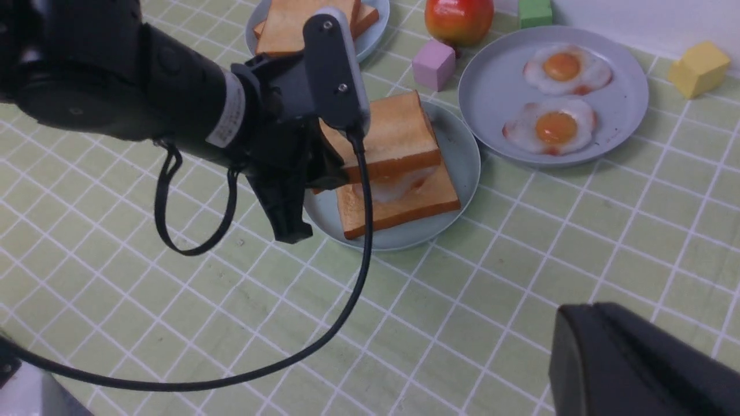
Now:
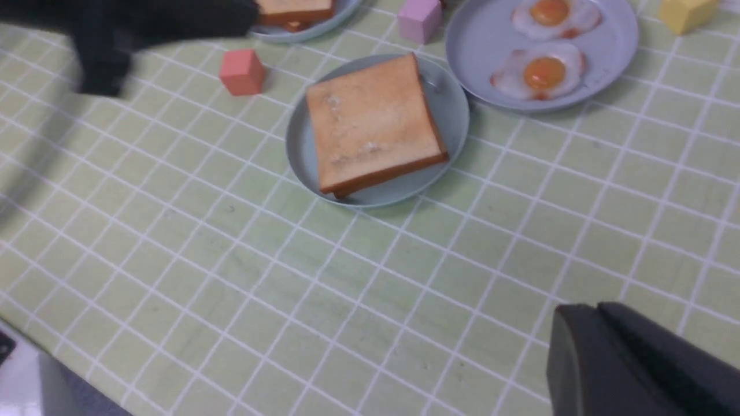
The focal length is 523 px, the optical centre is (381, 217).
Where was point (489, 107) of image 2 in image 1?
[501, 158]
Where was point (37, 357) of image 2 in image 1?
[41, 379]
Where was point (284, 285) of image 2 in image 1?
[291, 325]
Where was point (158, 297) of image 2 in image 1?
[163, 328]
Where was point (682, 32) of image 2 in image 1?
[692, 96]
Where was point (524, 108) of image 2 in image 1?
[535, 161]
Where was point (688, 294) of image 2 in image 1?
hidden
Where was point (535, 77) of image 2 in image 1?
[547, 131]
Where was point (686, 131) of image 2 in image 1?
[697, 197]
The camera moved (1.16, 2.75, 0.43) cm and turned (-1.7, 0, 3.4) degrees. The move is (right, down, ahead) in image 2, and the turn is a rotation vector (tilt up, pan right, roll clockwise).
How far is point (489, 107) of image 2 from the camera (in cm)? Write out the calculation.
Same point in image 1: (501, 158)
Lens distortion: small
Corrected for the turn = (501, 158) rotated by (1.7, 0, -3.4) degrees = (497, 135)
Parallax in y = 135 - 107 = 28 px
Pixels from centre = 135 - 217 = -82 px
Depth = (focal length * move down - pixels from centre * move ahead) / parallax = (523 * 2.75 - (-82) * 0.43) / 28 = (1438.25 - (-35.26)) / 28 = 1473.51 / 28 = 52.6 cm
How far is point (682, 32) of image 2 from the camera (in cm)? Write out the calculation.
Same point in image 1: (692, 96)
Lens distortion: small
Corrected for the turn = (692, 96) rotated by (1.7, 0, -3.4) degrees = (686, 61)
Parallax in y = 61 - 32 = 29 px
Pixels from centre = 61 - 217 = -156 px
Depth = (focal length * move down - pixels from centre * move ahead) / parallax = (523 * 2.75 - (-156) * 0.43) / 29 = (1438.25 - (-67.08)) / 29 = 1505.33 / 29 = 51.9 cm
